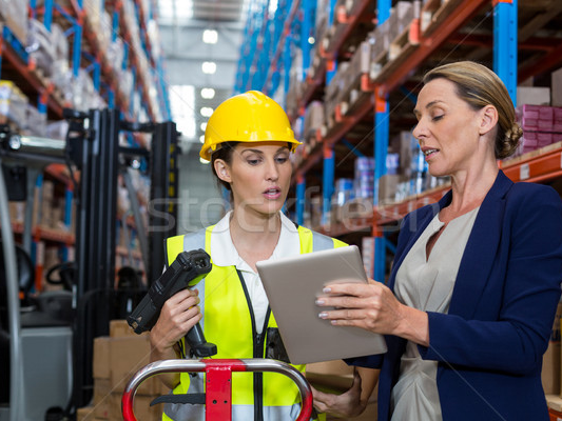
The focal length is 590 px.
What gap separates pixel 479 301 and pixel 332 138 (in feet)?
18.1

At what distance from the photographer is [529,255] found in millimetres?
1297

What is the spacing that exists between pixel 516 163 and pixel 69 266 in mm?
3437

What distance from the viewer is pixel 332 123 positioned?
641 centimetres

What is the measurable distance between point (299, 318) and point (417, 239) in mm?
469

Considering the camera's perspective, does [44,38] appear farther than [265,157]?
Yes

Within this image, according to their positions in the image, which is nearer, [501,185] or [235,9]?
[501,185]

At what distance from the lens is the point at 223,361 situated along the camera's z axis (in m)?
1.43

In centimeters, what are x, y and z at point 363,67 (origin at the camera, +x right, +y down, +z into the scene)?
(70, -122, 502)

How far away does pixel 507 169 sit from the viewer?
8.46ft

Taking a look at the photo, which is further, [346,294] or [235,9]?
[235,9]

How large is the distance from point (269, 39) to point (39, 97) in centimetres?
796

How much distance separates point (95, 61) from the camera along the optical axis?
11.3 m

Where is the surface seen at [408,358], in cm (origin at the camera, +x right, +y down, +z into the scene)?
(34, 40, 157)

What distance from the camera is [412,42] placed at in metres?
3.83

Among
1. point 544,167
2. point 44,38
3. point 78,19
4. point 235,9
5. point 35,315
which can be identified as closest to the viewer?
point 544,167

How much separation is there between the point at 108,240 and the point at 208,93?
26098 mm

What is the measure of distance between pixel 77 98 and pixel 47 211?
5.70 ft

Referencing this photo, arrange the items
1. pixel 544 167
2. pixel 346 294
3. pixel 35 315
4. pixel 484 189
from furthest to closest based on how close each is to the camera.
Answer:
pixel 35 315 > pixel 544 167 > pixel 484 189 > pixel 346 294

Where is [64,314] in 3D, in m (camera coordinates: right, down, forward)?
(-1.55, 0.75, 4.27)

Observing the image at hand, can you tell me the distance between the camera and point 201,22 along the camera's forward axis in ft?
97.3

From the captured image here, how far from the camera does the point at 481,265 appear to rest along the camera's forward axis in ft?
4.48

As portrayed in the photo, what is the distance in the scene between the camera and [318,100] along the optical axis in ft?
29.1
